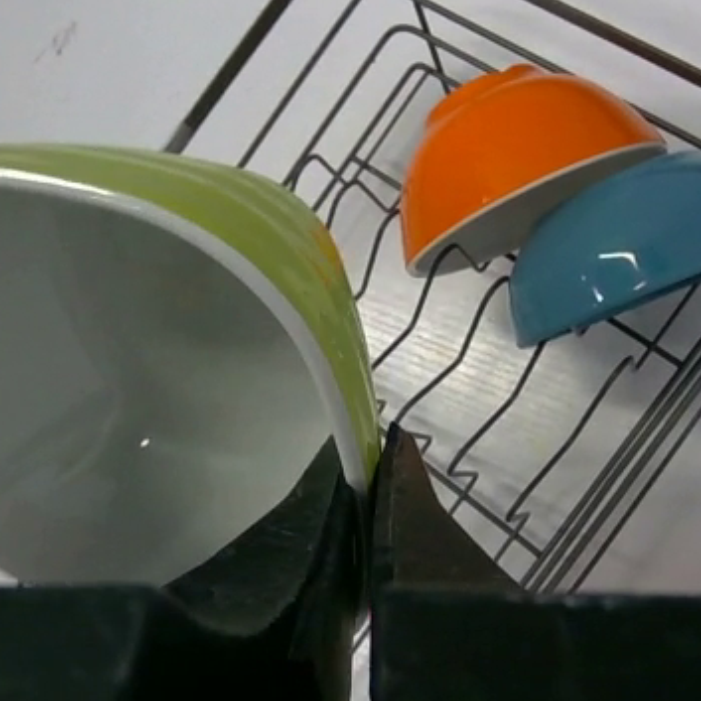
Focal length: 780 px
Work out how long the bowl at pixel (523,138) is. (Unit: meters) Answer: That's around 0.094 m.
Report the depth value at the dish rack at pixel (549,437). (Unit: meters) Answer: Around 0.388 m.
